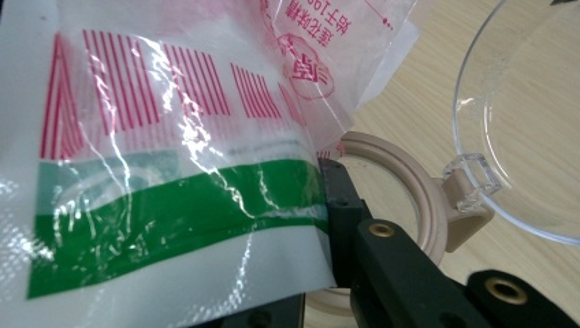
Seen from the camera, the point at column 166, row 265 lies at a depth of 5.3 centimetres.
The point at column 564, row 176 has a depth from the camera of 23.1 centimetres.
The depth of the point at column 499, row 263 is 19.6 centimetres.
